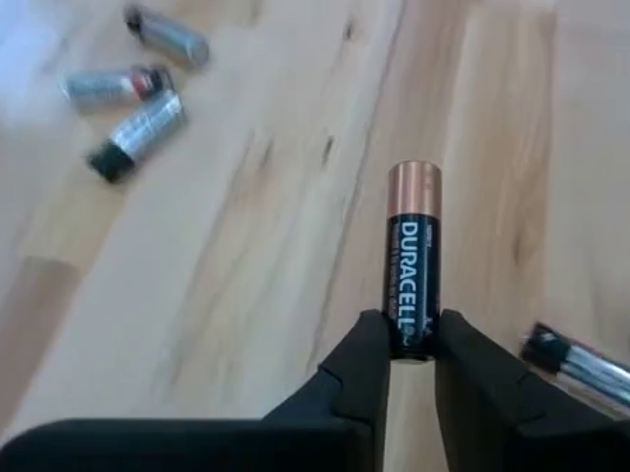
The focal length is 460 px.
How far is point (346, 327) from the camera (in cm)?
16.7
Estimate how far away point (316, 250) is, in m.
0.18
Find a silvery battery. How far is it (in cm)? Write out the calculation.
Pixel: (157, 120)
Endpoints: (98, 172), (179, 99)
Apparent size = √((179 − 98)² + (172 − 99)²) = 109 px
Physical size ≈ 4.9 cm
Depth = focal length × physical size / apparent size = 460 × 4.9 / 109 = 20.7 cm
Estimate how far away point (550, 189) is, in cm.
18.6
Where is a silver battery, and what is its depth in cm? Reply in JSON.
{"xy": [162, 34], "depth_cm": 23.1}
